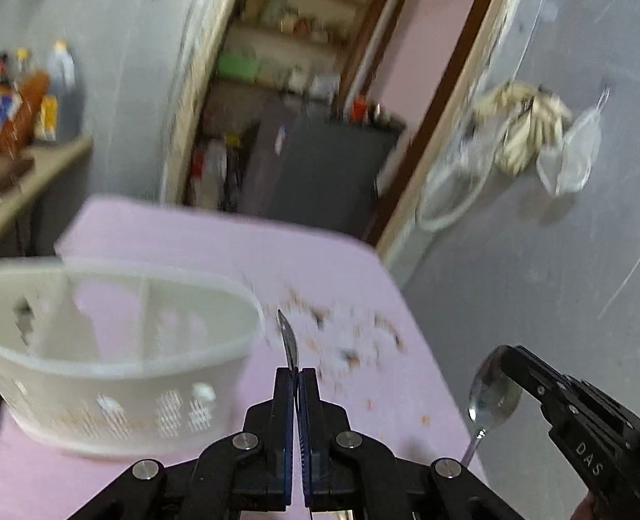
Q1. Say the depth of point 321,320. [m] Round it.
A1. 0.39 meters

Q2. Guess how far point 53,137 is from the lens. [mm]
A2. 485 millimeters

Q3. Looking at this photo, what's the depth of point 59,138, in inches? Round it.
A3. 20 inches

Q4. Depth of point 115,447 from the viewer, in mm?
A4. 157 millimeters

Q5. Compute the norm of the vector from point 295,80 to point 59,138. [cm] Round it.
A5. 156 centimeters

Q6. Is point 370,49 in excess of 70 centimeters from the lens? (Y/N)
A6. Y

